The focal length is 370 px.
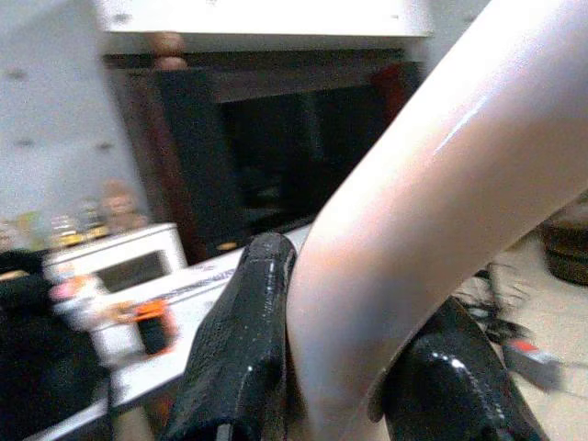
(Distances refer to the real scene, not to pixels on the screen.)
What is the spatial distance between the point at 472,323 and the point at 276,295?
34mm

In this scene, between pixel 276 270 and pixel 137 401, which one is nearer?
pixel 276 270

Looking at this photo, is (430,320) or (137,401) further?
(137,401)

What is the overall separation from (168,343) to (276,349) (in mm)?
747

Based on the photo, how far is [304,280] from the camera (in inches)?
2.47

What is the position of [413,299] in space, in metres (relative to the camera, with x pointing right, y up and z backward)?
(0.018, -0.012, -0.057)

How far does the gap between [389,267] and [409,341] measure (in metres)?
0.014

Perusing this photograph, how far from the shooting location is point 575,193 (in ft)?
0.188

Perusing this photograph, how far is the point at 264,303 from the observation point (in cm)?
6.2

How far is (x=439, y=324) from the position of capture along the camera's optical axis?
5.9 cm

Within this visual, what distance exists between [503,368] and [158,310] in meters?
0.762

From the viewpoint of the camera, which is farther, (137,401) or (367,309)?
(137,401)

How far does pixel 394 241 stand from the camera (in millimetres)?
55

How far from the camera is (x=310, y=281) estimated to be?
0.062 m

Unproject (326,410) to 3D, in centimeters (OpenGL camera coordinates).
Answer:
(0.6, -3.3, -6.4)

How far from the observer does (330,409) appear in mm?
64

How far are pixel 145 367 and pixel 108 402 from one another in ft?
0.348

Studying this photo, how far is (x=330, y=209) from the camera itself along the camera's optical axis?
6.4 cm

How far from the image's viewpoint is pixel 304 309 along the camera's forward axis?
0.202 feet

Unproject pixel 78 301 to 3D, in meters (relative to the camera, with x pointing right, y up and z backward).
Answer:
(-0.343, -0.135, -0.592)
